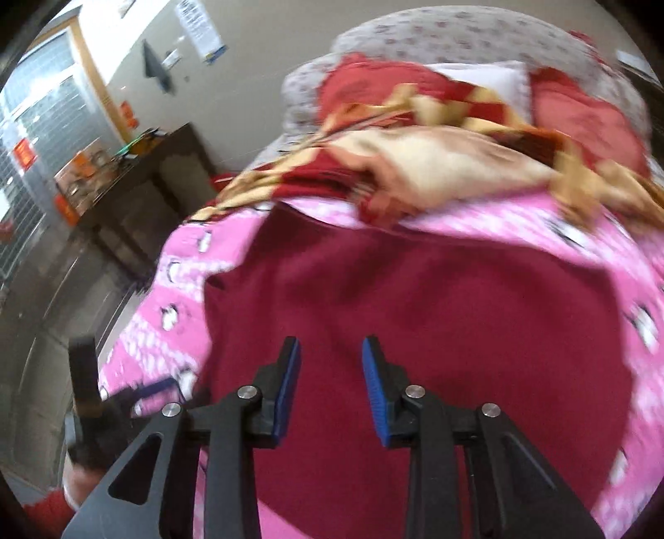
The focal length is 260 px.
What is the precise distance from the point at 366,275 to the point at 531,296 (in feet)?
0.445

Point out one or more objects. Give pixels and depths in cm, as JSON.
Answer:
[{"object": "pink blanket", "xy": [174, 331], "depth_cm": 30.9}]

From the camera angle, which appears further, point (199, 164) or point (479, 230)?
point (199, 164)

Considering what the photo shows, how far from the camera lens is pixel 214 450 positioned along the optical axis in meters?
0.050

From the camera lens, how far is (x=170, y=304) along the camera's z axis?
1.119 ft

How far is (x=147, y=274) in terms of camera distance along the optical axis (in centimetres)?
170.4

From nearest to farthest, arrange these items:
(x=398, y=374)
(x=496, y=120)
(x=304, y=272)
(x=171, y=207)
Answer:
(x=398, y=374), (x=304, y=272), (x=496, y=120), (x=171, y=207)

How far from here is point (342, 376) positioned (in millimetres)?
188

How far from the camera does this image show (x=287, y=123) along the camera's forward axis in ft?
2.748

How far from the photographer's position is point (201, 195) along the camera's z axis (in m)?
1.813

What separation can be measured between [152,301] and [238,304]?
0.252m

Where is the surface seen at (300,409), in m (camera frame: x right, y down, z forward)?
(-0.026, 0.105, 0.185)

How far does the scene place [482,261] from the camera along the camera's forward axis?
0.567ft

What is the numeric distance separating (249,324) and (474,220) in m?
0.241

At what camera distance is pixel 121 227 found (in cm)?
104.9

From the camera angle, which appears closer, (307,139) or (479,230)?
(479,230)

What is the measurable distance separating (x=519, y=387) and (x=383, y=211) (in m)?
0.193

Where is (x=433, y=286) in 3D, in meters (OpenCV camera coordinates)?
(0.076, 0.006, 0.183)
